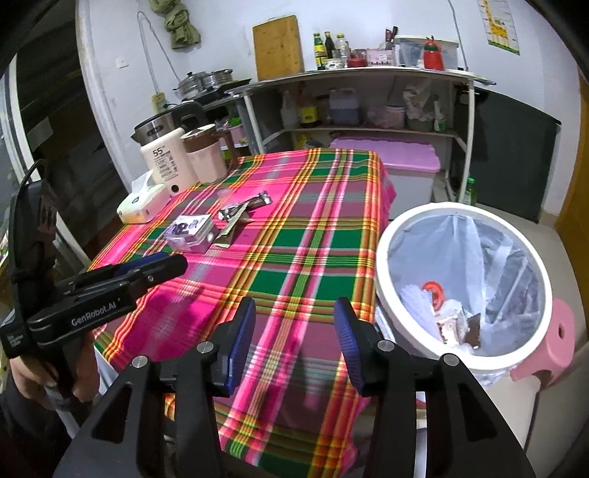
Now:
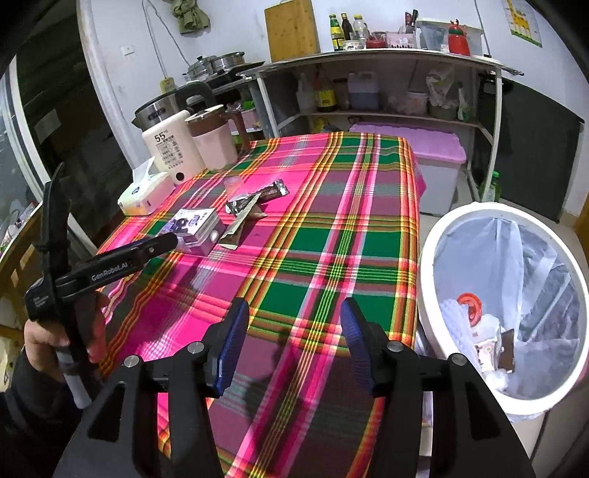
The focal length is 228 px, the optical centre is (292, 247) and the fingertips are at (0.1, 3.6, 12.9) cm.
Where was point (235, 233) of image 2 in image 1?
[228, 234]
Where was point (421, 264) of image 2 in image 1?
[377, 252]
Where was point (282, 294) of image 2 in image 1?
[266, 279]
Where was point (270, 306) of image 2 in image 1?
[257, 288]
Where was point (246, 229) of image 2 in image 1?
[237, 231]
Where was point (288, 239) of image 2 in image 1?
[271, 238]
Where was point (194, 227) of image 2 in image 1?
[194, 230]
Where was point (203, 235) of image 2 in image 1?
[201, 236]
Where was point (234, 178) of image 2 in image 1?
[225, 190]
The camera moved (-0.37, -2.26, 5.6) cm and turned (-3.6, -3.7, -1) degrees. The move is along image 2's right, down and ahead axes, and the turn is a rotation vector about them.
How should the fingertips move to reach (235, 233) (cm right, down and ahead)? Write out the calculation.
Match in image 1: (228, 234)
Lens distortion: small
Corrected for the turn = (228, 234) rotated by (3.6, 3.7, 1) degrees = (244, 219)
Disparity in y = 219 − 233 = -14 px
Pixels from centre = 219 − 247 = -28 px
Depth = (focal length × move down − pixels from centre × move ahead) / disparity = (228 × (-2.26) − (-28) × 5.6) / (-14) = (-515.28 − (-156.8)) / (-14) = -358.48 / (-14) = 25.6 cm
Right of the camera ≈ -6.6 cm
Down from the camera ≈ -1.6 cm
Offset = (right, down, depth) − fingertips = (-6.6, -1.6, 25.6) − (0.1, 3.6, 12.9) = (-6.7, -5.2, 12.7) cm
Between the fingers? no
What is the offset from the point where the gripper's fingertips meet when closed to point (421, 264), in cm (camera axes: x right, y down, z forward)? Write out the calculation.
Match in image 1: (377, 252)
Lens distortion: too large to triangulate
Estimated depth ≈ 17.4 cm
Right of the camera ≈ 11.2 cm
Down from the camera ≈ 1.4 cm
Offset = (right, down, depth) − fingertips = (11.2, 1.4, 17.4) − (0.1, 3.6, 12.9) = (11.1, -2.2, 4.5) cm
Between the fingers? no
